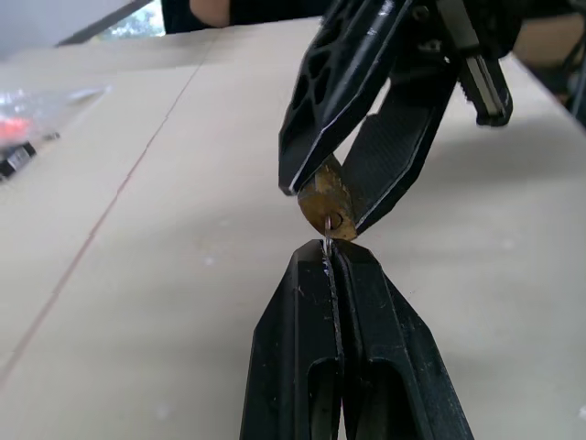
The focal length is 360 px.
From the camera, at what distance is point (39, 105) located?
0.445m

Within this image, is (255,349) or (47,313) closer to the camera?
(255,349)

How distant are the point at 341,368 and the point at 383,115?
0.308 ft

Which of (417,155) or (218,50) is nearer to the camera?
(417,155)

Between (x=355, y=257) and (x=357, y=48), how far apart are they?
1.97 inches

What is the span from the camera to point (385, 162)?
11.4 centimetres

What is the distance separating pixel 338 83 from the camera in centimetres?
8.5

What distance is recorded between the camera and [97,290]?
224 mm

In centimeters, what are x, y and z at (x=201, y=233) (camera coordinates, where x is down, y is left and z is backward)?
(0.8, 6.2, -24.7)

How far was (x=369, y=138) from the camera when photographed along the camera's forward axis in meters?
0.124

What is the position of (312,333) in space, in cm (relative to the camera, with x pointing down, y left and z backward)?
(1.9, -0.3, -6.2)

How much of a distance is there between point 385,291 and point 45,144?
42.0 cm

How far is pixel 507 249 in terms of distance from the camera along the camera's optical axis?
0.669 ft

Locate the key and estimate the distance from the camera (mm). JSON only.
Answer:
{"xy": [326, 247], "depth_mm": 91}

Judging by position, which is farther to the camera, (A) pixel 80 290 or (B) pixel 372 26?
(A) pixel 80 290

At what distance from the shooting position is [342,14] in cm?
9.8

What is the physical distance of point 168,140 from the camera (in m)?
0.347

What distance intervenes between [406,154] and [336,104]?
0.123 feet
